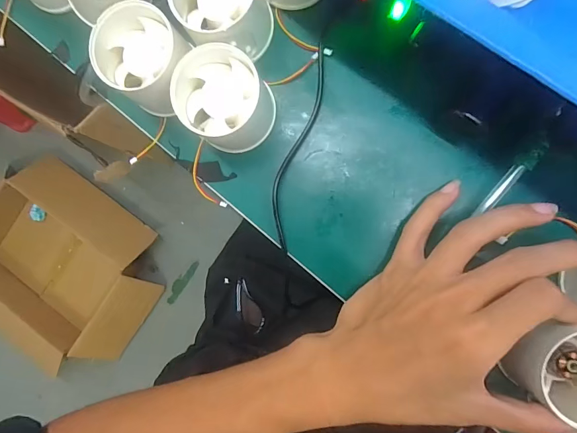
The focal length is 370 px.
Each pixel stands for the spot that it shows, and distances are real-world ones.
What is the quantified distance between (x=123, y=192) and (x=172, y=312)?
0.36m

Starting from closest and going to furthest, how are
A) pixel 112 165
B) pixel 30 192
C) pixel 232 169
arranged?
pixel 232 169 → pixel 112 165 → pixel 30 192

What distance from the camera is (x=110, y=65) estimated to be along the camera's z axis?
22.8 cm

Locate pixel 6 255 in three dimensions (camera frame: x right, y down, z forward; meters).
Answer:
(-0.814, 0.113, 1.033)

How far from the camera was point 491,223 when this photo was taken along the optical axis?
0.21m

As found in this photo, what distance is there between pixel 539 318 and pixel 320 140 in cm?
15.6

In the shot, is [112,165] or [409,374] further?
[112,165]

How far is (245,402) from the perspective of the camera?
232mm

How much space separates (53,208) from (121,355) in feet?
1.46

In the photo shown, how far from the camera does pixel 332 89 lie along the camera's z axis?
0.25m

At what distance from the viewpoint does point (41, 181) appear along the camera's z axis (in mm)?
929

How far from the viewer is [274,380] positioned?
0.23 m

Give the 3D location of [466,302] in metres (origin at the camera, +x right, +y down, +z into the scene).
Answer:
(0.089, 0.043, 0.192)

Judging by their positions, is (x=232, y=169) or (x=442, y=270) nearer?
(x=442, y=270)

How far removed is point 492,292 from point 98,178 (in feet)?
2.52

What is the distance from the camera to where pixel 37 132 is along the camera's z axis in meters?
1.05

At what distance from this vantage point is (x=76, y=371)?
96.7cm

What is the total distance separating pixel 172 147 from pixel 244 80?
0.260 feet

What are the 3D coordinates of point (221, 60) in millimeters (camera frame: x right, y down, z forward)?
(-39, -91, 216)

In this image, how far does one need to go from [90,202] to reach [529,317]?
97.3 centimetres

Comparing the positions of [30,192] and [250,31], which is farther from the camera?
[30,192]

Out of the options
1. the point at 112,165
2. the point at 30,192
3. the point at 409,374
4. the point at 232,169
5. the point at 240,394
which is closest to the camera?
the point at 409,374

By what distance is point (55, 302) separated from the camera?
41.13 inches
